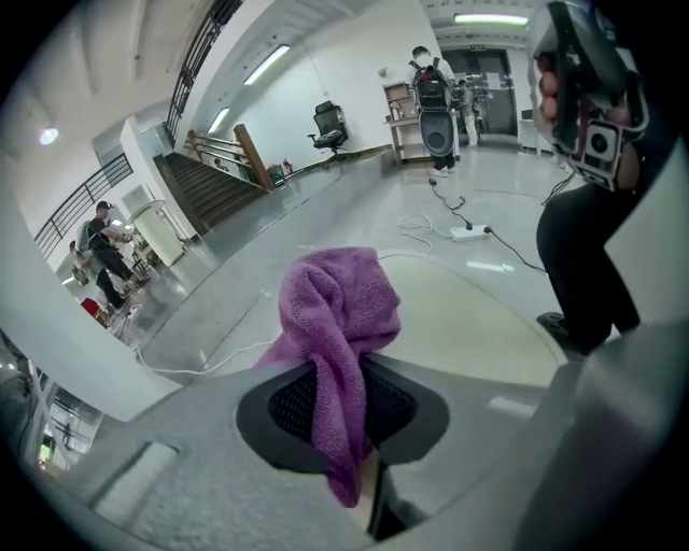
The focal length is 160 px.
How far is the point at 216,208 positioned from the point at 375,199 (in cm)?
253.3

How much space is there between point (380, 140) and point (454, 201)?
2135 mm

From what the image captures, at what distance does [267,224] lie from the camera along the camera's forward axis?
36.76 inches

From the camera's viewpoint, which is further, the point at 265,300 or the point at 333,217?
the point at 333,217

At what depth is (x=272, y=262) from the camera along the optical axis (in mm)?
948

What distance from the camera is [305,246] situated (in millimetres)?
1129

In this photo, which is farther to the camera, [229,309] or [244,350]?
[229,309]

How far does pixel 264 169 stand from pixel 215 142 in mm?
1550

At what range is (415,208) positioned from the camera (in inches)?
42.84

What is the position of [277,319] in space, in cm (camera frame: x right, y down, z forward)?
(-31.2, 22.2, 74.0)

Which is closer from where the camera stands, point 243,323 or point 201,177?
point 243,323

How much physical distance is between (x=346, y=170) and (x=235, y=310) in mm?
1672

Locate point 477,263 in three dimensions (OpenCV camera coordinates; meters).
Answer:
(0.588, -0.045, 0.586)

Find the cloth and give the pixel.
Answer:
(339, 313)

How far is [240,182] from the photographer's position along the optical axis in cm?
266.9

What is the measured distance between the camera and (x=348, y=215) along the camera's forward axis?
1321 mm

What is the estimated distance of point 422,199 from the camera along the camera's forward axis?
1166 millimetres

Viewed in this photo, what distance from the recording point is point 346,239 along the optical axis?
1038 millimetres
